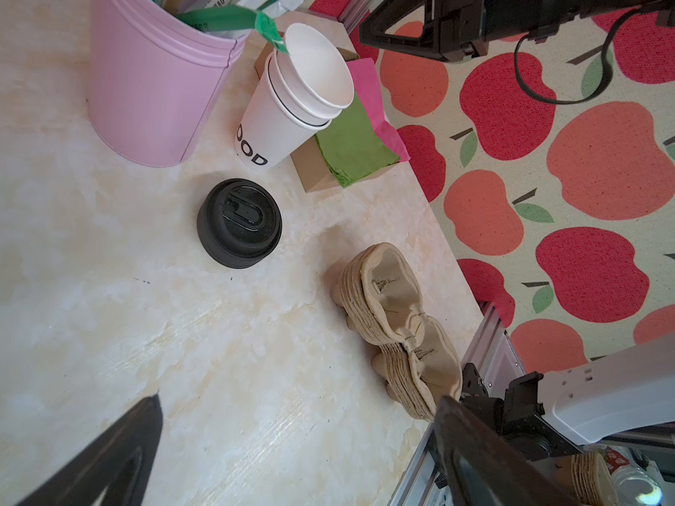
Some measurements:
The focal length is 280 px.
Operator: Camera's-eye view: which sideways move, left or right, would carry the gripper clear of the black lid?
a. right b. left
Robot: a
Operator: Which of the cup or the black lid sits with a smaller gap to the image's lower border?
a. the black lid b. the cup
Robot: a
